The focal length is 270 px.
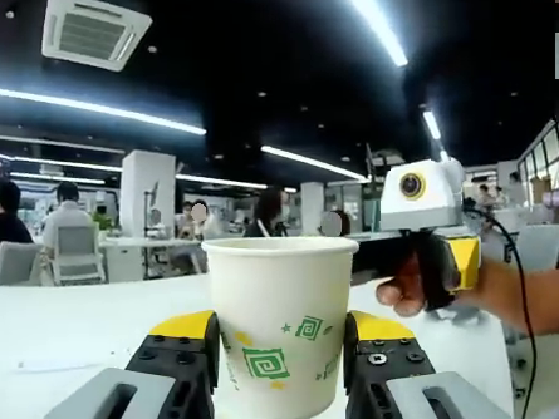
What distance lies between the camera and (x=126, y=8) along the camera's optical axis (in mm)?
1327

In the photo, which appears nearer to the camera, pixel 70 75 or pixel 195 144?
pixel 70 75

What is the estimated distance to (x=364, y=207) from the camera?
565.2 centimetres

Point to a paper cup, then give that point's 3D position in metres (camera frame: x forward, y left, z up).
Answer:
[278,321], at (0.090, 0.001, -0.040)

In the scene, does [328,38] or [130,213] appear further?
[130,213]

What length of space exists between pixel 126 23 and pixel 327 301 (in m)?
2.40

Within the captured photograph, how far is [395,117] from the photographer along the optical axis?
378.1 centimetres

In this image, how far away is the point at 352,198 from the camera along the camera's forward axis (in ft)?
18.93

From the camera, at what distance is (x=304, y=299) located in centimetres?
9.0

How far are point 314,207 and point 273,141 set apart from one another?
178.7 cm

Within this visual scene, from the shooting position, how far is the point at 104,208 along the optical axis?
17.853 feet

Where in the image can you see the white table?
(1, 339)

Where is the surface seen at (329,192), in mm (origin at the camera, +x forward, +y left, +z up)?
(5876, -1119, 373)

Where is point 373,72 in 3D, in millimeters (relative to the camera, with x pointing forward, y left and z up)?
(2668, -1097, 1592)

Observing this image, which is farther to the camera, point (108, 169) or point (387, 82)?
point (108, 169)

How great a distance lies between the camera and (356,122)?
4.04m

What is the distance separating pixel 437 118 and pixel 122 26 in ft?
14.47

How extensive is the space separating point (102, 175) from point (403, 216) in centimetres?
695.3

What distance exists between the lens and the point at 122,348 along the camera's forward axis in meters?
0.41
